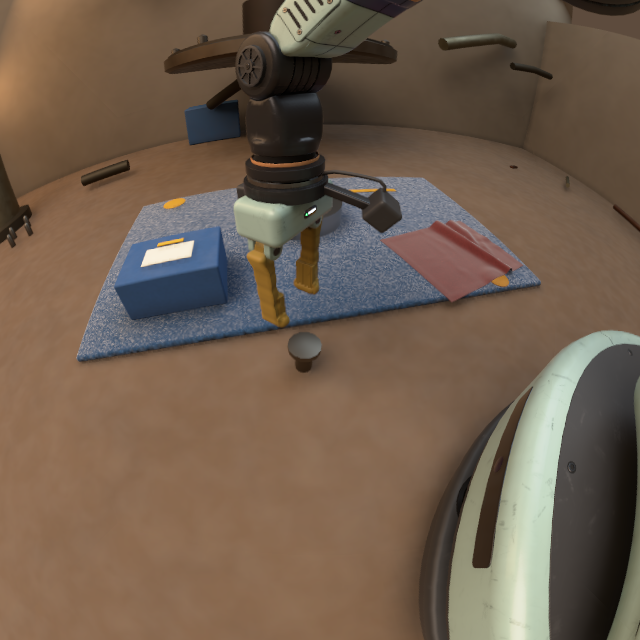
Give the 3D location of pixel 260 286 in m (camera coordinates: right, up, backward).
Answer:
(-0.054, 0.031, -0.269)

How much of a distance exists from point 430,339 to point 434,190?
2.105ft

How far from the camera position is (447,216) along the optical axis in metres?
0.733

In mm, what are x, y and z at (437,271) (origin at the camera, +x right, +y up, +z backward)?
(231, 95, -554)

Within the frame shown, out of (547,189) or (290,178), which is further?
(547,189)

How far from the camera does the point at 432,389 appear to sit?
391 millimetres

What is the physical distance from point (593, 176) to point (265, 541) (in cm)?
277.9

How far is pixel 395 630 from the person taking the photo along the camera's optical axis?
0.594 ft

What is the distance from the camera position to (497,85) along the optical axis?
1569 millimetres

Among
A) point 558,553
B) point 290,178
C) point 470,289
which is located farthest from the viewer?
point 470,289

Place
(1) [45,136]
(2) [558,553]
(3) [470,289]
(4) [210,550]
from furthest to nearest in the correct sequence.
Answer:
(1) [45,136] > (3) [470,289] > (4) [210,550] > (2) [558,553]

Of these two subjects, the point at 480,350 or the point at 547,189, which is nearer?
the point at 480,350

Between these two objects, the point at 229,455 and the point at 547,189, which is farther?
the point at 547,189

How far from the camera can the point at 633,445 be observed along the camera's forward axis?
120 millimetres

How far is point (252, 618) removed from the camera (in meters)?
0.191

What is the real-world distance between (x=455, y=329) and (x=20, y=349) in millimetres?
866

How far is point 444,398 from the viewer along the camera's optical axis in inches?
14.99

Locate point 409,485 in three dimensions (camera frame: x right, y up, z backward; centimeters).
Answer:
(10.4, -19.2, -30.1)

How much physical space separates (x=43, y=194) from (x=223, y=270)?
1820 millimetres

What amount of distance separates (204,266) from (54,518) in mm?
438

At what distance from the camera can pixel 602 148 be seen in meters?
1.236

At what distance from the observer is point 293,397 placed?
0.383m

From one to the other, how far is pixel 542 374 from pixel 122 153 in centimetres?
224.1
